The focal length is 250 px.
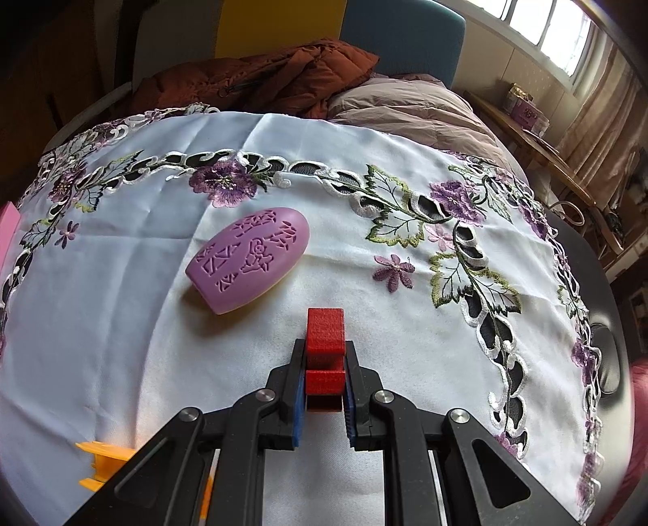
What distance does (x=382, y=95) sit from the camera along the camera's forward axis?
0.358 metres

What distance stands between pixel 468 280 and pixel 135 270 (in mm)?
229

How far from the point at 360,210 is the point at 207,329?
0.132 m

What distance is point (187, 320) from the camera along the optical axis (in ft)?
0.388

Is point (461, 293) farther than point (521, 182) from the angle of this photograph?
No

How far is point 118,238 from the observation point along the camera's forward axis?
0.435 ft

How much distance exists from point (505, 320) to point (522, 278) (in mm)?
58

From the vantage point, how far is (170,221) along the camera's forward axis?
14.7 cm

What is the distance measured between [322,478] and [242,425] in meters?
0.060

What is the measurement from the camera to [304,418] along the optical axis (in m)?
0.106

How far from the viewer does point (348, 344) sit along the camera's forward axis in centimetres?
11.8

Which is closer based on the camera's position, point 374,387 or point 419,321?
point 374,387

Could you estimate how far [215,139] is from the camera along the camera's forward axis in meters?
0.203

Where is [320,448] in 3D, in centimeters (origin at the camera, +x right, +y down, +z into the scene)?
(-0.1, 7.8, 9.9)

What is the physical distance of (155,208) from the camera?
0.494ft

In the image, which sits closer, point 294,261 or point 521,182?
point 294,261

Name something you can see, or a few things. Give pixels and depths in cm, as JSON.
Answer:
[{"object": "small red plastic block", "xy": [325, 344], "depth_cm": 10.1}]

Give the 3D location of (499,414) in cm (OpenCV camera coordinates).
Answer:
(11.4, 8.5, 11.4)
